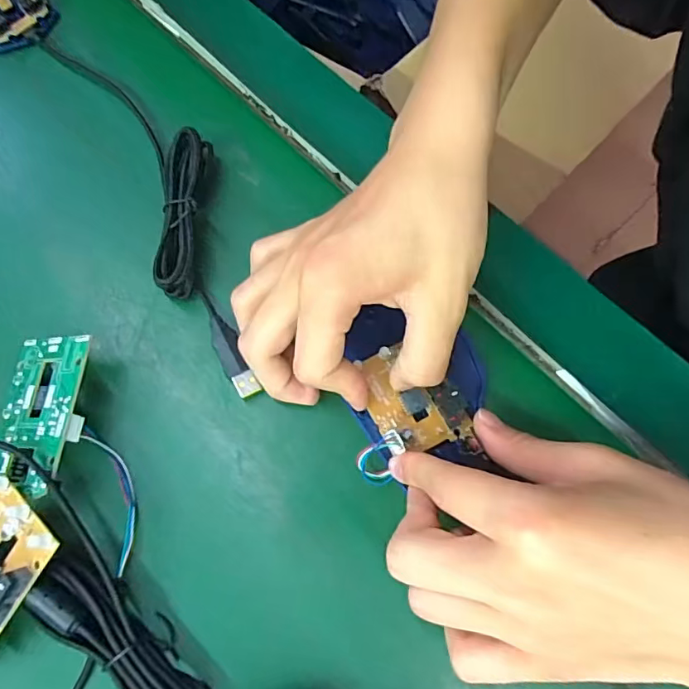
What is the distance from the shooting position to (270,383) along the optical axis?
0.807ft

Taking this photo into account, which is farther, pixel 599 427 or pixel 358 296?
pixel 599 427

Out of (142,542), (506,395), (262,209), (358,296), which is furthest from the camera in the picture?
(262,209)

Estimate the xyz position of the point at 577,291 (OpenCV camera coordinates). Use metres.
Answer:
(0.133, -0.030, 0.287)

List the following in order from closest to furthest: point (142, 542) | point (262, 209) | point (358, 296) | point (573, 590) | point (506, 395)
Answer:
point (573, 590) → point (358, 296) → point (142, 542) → point (506, 395) → point (262, 209)

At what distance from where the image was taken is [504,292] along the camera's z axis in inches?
11.41

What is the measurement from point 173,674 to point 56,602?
5.9cm

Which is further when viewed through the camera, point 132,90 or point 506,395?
point 132,90

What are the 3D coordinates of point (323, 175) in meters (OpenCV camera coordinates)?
(-0.013, -0.105, 0.314)

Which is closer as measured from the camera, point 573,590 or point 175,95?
point 573,590

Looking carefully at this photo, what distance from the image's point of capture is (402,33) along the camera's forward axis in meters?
0.699

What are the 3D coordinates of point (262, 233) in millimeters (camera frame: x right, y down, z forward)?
(-49, -67, 303)

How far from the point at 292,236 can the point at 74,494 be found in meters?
0.166

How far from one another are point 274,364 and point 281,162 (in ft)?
0.473

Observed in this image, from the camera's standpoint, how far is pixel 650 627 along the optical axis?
16.9 cm

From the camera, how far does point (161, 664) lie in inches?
8.63

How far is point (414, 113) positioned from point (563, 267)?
0.129 m

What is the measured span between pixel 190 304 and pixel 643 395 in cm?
25.2

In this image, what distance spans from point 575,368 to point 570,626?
5.56 inches

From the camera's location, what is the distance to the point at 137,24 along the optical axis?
0.356 meters

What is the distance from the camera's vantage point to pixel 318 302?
0.210m

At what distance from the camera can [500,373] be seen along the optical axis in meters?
0.277

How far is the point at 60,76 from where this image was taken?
0.341 m
